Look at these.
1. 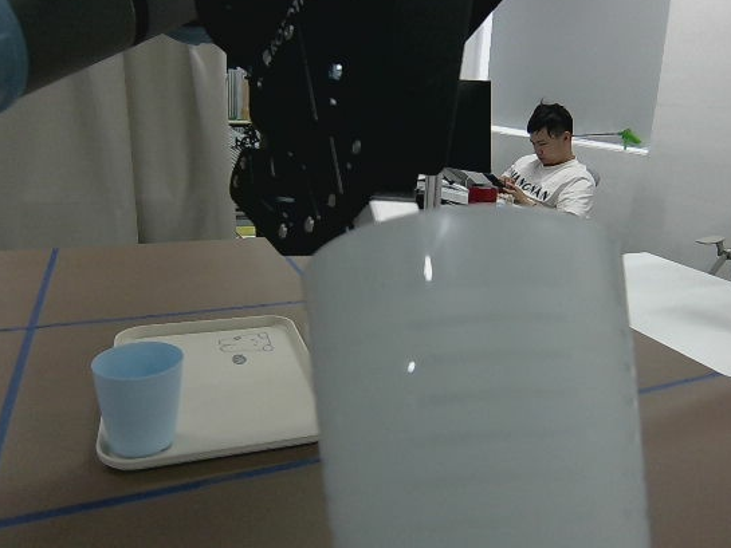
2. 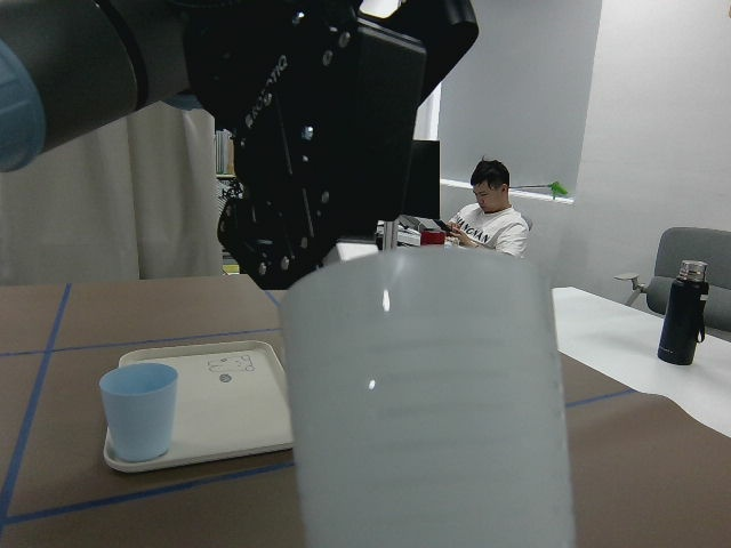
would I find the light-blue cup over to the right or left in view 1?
Left.
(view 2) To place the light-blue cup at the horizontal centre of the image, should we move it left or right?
Right.
